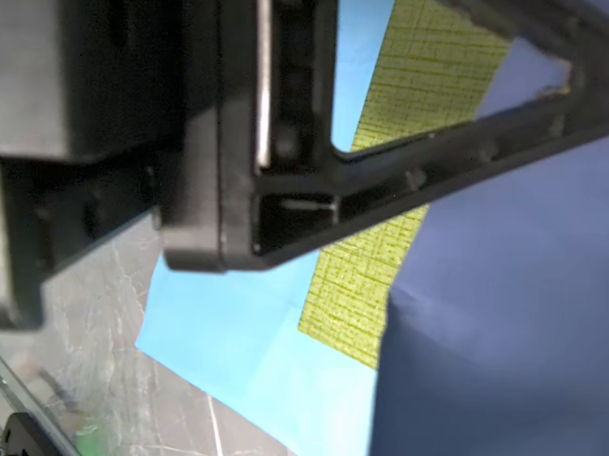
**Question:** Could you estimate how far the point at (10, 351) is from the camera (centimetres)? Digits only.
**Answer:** 54

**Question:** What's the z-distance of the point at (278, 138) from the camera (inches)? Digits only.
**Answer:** 3

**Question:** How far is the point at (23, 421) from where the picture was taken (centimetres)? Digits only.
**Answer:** 48

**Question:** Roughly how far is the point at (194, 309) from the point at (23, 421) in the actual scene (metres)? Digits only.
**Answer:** 0.21

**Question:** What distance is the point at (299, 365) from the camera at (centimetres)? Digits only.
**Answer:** 30

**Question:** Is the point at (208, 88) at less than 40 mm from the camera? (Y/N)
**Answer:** N

